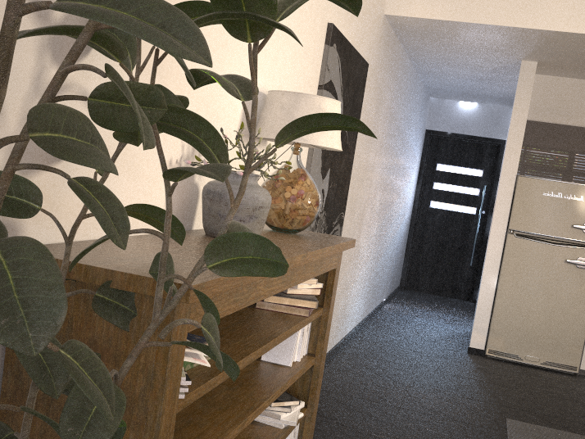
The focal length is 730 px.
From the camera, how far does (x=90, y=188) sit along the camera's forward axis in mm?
1053

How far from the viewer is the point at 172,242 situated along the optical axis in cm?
219

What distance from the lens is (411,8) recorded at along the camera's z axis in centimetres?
560

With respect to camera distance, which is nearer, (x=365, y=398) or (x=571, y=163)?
(x=365, y=398)

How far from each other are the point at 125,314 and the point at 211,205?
0.93 m

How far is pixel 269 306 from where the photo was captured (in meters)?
3.03

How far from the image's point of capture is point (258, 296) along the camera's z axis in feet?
7.01

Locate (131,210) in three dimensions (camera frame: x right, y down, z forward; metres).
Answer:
(-0.37, -0.02, 1.69)

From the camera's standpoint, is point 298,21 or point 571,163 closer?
point 298,21

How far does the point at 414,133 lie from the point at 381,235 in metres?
1.94

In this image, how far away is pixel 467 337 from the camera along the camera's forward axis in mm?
7496

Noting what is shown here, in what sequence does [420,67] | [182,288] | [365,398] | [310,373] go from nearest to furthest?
1. [182,288]
2. [310,373]
3. [365,398]
4. [420,67]

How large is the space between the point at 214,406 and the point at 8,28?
6.42 ft

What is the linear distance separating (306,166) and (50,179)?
2441 mm

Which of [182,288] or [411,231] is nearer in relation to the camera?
[182,288]

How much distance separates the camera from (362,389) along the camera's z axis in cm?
504

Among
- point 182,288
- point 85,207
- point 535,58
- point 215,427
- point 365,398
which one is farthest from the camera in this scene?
point 535,58

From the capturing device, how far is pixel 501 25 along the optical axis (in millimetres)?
5432

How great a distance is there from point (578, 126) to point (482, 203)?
3351 millimetres

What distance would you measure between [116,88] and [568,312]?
6.11 m

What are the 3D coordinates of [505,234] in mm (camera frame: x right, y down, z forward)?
(2062, 147, 6990)

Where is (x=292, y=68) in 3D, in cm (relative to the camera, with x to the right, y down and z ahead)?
(0, -73, 354)

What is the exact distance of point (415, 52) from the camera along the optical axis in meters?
7.03
